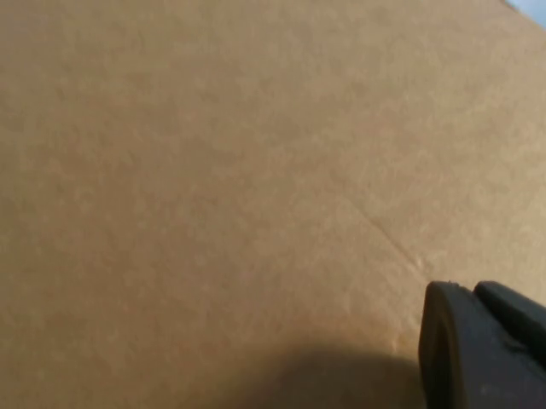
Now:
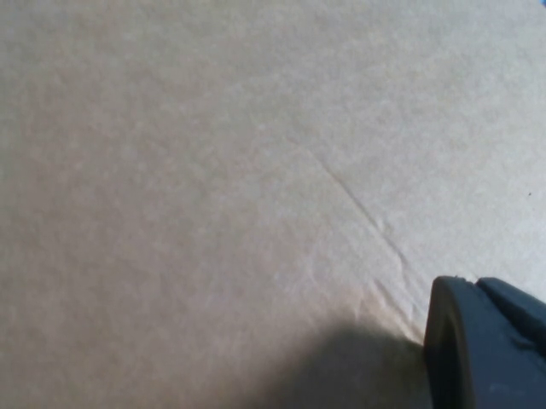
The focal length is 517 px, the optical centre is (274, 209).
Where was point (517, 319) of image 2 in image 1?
on the gripper
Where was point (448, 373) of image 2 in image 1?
on the gripper
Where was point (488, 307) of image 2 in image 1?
on the gripper
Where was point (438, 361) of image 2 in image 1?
on the gripper
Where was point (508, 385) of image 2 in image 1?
on the gripper
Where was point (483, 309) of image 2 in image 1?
on the gripper
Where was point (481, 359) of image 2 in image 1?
on the gripper
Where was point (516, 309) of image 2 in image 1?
on the gripper
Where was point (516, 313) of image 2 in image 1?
on the gripper
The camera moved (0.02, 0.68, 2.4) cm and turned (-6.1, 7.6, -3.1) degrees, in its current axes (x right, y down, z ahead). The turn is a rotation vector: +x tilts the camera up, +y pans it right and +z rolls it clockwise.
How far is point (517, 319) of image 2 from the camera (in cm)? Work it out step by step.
Same point in image 1: it moves with the camera, so can't triangulate
Estimated depth ≈ 9.7 cm
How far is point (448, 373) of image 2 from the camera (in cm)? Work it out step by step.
Same point in image 1: it moves with the camera, so can't triangulate
Estimated depth ≈ 10.2 cm
